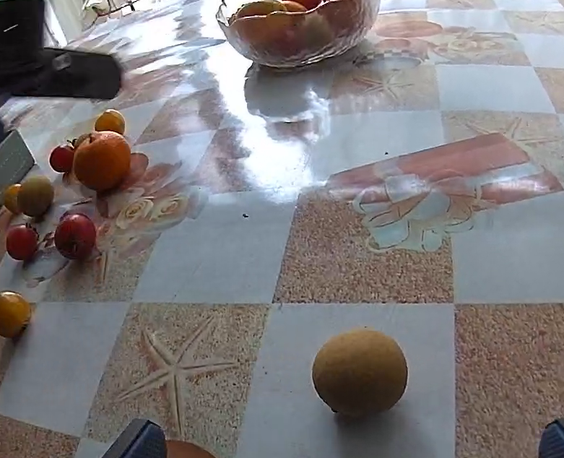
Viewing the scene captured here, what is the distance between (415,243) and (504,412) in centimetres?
7.5

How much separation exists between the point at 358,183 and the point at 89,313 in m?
0.137

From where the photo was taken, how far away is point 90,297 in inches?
7.76

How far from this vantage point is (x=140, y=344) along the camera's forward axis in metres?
0.169

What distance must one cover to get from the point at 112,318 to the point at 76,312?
0.025 metres

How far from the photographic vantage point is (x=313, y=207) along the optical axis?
0.196 m

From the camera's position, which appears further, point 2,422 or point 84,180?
point 84,180

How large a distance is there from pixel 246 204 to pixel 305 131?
61mm

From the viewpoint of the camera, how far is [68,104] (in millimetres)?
417

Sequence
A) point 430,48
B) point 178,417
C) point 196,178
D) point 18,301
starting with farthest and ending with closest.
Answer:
1. point 430,48
2. point 196,178
3. point 18,301
4. point 178,417

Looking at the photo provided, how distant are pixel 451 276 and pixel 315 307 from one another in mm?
51

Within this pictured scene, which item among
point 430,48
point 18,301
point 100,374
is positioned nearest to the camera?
point 100,374

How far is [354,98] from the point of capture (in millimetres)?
258

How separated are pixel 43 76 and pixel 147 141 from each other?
16.9 cm

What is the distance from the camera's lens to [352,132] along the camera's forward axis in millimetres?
231

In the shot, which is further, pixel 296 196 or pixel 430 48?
pixel 430 48

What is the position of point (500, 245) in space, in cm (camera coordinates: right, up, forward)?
(8.3, -0.4, 15.5)

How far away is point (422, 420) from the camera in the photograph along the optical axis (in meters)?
0.117

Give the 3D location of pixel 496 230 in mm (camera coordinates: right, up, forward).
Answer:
(84, 1, 160)

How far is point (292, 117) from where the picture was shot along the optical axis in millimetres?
258

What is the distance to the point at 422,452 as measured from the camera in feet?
0.363

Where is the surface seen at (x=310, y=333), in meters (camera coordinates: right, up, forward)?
(0.010, -0.036, 0.151)

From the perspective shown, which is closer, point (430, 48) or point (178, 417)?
point (178, 417)
